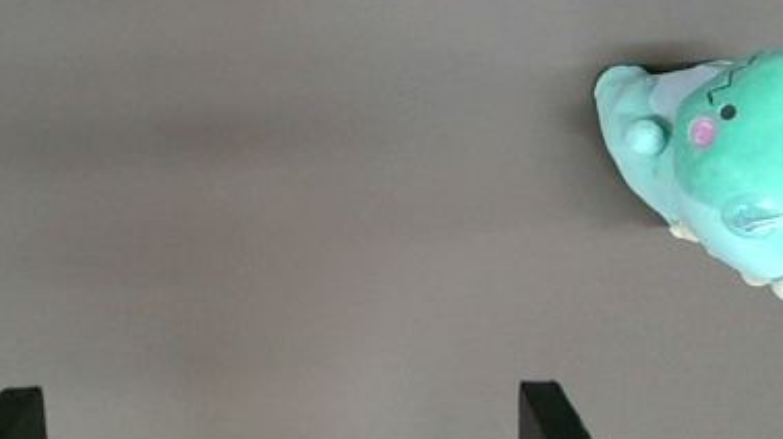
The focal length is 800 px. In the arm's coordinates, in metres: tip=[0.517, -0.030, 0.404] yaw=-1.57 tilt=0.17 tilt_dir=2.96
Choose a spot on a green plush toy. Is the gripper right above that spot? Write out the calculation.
Green plush toy: at (757, 156)
Spot straight below the gripper: (332, 28)
Offset right in the picture: about 0.221 m
Offset up in the picture: about -0.037 m
Picture right, in the arm's axes = (cos(yaw), sin(yaw)) = (cos(-1.57), sin(-1.57)) = (0.001, -1.000)
Picture up, in the arm's axes = (-sin(yaw), cos(yaw)) = (1.000, 0.001)
Move = offset right * picture right + offset up * picture up = 0.221 * (0.001, -1.000) + (-0.037) * (1.000, 0.001) = (-0.037, -0.221) m
Goal = tip + move = (0.517, -0.030) + (-0.037, -0.221) = (0.480, -0.251) m
Length of the move = sqrt((-0.037)^2 + (-0.221)^2) = 0.224 m
Lined up (within 0.02 m)? 0.224 >= 0.02, so no
